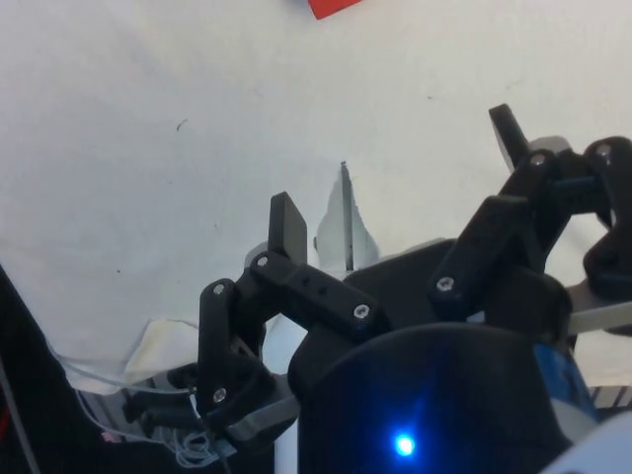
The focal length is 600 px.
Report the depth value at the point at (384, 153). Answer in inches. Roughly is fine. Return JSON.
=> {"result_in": 23}
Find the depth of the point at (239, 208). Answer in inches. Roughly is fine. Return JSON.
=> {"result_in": 24}
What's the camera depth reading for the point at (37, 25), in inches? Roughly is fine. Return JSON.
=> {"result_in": 19}
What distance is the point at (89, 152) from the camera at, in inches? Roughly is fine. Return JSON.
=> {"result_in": 22}
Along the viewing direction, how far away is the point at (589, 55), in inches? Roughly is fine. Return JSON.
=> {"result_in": 20}
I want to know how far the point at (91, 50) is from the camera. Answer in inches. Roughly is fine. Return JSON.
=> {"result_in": 20}
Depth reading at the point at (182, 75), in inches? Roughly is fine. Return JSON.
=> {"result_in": 20}
